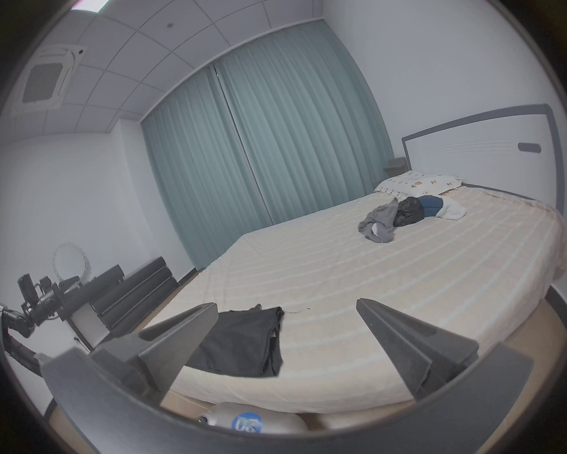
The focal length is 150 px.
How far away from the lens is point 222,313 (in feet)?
1.641

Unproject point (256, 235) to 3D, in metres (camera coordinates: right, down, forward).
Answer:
(-0.257, 0.083, 1.491)

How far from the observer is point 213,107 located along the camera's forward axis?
1580mm

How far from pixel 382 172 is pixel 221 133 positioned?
81.84 inches

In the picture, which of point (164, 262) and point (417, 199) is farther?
point (164, 262)

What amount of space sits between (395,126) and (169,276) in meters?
3.483

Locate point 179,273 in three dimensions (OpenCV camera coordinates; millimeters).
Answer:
(-1626, 731, 2075)

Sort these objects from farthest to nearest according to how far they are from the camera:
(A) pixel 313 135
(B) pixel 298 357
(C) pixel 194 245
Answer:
(C) pixel 194 245 > (A) pixel 313 135 > (B) pixel 298 357

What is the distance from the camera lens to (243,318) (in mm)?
454

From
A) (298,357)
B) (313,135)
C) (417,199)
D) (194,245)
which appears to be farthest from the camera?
(194,245)

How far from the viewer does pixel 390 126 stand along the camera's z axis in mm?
1300

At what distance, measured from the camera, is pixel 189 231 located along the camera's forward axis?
2208 mm

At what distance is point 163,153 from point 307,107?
220.3cm

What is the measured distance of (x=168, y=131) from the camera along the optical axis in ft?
5.752

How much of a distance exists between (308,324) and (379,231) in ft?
1.556

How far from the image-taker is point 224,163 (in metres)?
1.806

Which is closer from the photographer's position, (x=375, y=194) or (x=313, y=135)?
(x=375, y=194)

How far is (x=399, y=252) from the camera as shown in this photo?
47.5 cm

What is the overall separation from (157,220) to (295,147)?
7.390 feet

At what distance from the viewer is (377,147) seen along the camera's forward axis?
4.996ft

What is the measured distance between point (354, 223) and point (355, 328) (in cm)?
69.5

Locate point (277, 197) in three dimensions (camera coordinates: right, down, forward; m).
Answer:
(-0.072, -0.366, 1.856)
